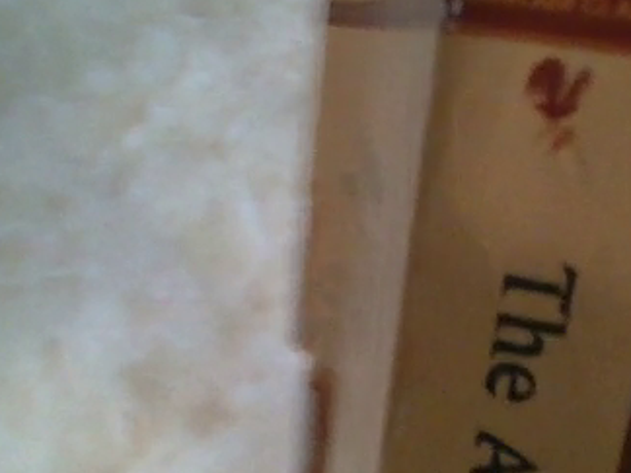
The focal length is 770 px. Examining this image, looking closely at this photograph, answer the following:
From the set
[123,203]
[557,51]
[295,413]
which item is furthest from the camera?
[295,413]

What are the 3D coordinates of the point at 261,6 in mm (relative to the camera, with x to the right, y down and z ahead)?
(-30, -133, 461)

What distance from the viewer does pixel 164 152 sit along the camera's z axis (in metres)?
0.375

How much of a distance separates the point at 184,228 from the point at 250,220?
4.9 cm

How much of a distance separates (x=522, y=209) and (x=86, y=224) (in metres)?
0.301

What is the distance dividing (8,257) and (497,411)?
10.83 inches

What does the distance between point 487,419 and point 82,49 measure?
1.077 ft

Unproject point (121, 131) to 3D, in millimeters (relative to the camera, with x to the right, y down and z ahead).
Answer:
(-85, -46, 357)

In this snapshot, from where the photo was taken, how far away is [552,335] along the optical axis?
0.052m

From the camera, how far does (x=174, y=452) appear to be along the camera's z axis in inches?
13.44

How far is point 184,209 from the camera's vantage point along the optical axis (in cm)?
37.8

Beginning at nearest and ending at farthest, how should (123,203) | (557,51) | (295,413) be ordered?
(557,51), (123,203), (295,413)

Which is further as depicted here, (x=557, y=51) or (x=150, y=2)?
(x=150, y=2)

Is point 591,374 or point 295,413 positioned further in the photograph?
point 295,413

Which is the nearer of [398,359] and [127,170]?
[398,359]

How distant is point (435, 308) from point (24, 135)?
293mm

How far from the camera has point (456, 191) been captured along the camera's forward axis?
0.166ft

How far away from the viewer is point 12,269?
300 mm

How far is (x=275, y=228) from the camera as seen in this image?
0.431m

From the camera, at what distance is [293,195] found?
450 mm

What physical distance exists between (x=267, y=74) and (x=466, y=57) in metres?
0.415

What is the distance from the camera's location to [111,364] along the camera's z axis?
12.81 inches

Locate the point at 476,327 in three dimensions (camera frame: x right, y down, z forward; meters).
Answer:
(0.011, 0.006, 0.053)
